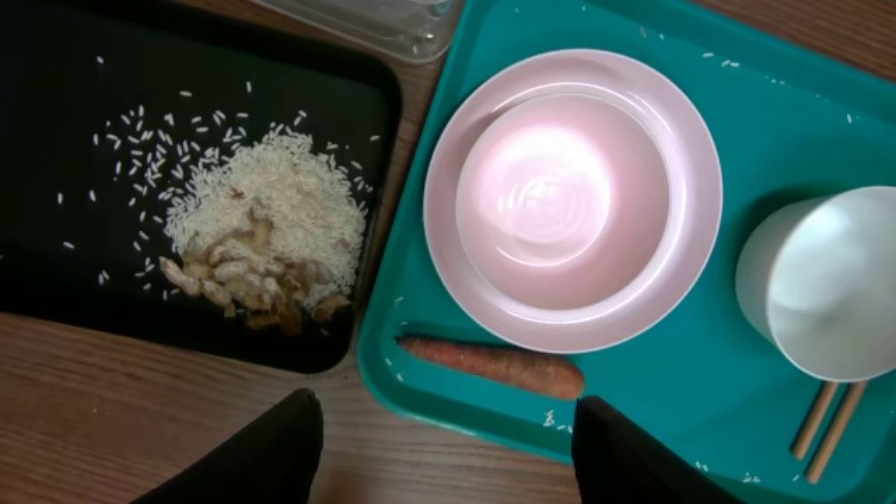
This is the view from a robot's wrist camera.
If this photo were placed immediately to the left of another photo, would the pink-white plate at pixel <585, 265> be closer to the join than to this photo's outer edge? yes
Suppose the picture is rotated 270 degrees clockwise. Is the pink-white plate at pixel <585, 265> then in the bottom or top half? top
Once the photo is flipped left to right, which side of the frame holds the teal tray at pixel <697, 378>, right or left? left
With respect to the carrot, does a rightward slide of the gripper in the camera image move it toward it or away from it? toward it
Would tapping the teal tray at pixel <697, 378> from the right move it closer to the middle of the image? yes
Taking min over x of the image's centre point and the black tray at pixel <172, 49>, which would be picked, the object or the centre? the object
